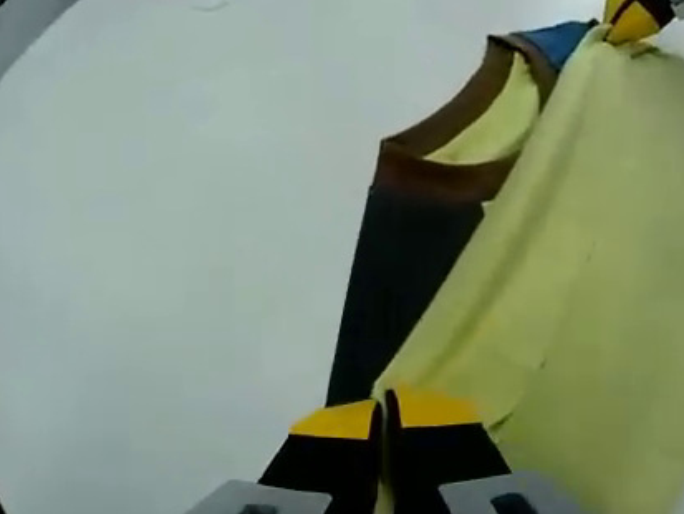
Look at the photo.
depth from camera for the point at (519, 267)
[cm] 12.7
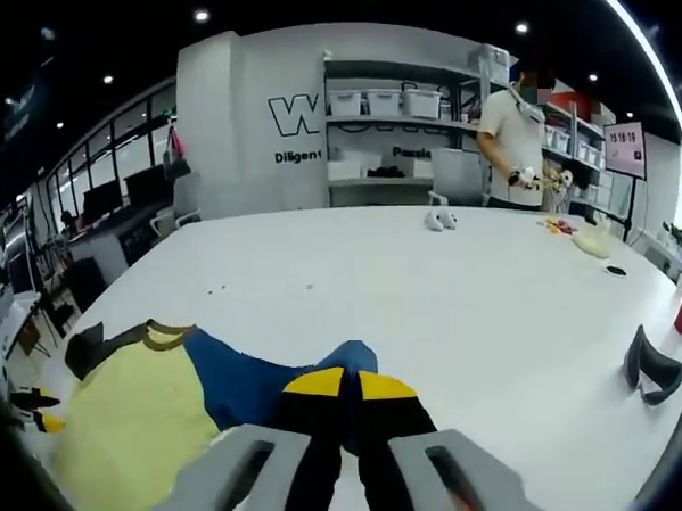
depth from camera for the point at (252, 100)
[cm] 210.3
